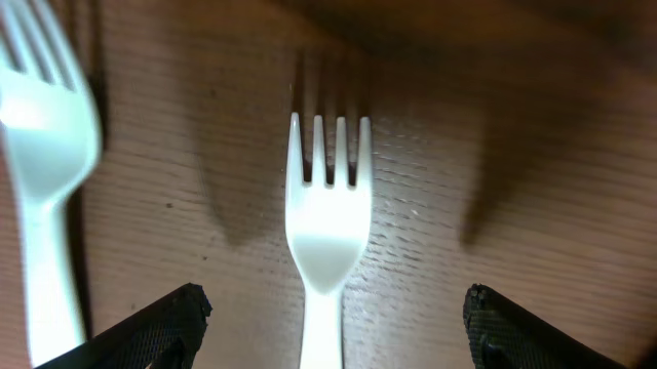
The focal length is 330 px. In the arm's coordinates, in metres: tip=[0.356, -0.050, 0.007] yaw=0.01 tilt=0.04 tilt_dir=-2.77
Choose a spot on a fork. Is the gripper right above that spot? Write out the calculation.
Fork: pixel (326, 208)
Where the gripper would land: (329, 273)
Offset right in the image: about -0.001 m
Offset up in the image: about 0.024 m
Image right, in the arm's axes = (cos(yaw), sin(yaw)) = (cos(0.01), sin(0.01)) = (1.000, 0.010)
Image up, in the arm's axes = (-sin(yaw), cos(yaw)) = (-0.010, 1.000)
Move = offset right * image right + offset up * image up = -0.001 * (1.000, 0.010) + 0.024 * (-0.010, 1.000) = (-0.001, 0.024) m
New position = tip + move = (0.356, -0.050) + (-0.001, 0.024) = (0.355, -0.026) m
Distance to move = sqrt((-0.001)^2 + 0.024^2) = 0.024 m
Lined up (within 0.02 m)? 0.024 >= 0.02, so no
